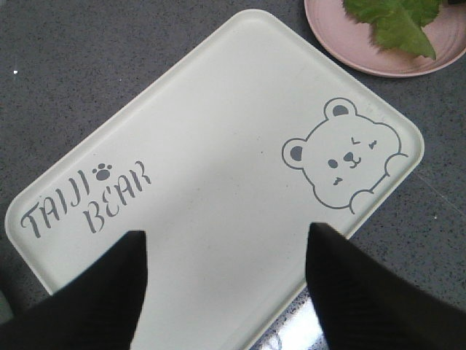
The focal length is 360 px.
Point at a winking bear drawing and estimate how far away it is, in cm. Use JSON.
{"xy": [344, 158], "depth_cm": 38.0}
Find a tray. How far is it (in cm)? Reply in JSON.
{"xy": [255, 142], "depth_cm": 39.1}
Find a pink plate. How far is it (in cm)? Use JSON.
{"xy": [345, 38], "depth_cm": 42.4}
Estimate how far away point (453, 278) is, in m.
0.342
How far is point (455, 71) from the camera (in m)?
0.410
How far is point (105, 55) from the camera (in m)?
0.448
